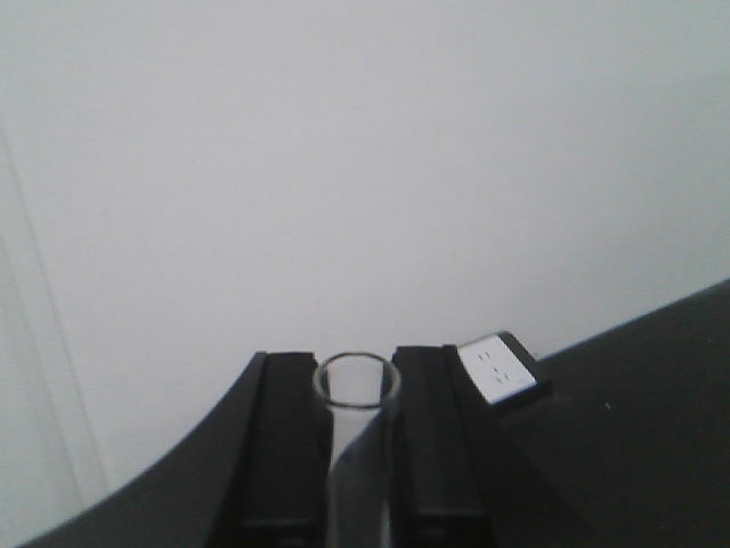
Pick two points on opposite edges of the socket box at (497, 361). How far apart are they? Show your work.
Physical span: about 10.7 cm
Edges: (482, 338), (526, 404)
Apparent span = sqrt((526 - 482)^2 + (404 - 338)^2) = 79 px
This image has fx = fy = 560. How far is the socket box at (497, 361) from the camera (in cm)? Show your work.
Distance from the camera = focal length * physical span / apparent span = 560 * 10.7 / 79 = 75.8 cm
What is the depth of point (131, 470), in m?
0.63
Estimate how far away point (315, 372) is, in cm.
11.1
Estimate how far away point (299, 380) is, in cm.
10.8
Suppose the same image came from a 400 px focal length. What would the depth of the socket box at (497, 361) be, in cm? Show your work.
Distance from the camera = focal length * physical span / apparent span = 400 * 10.7 / 79 = 54.2 cm
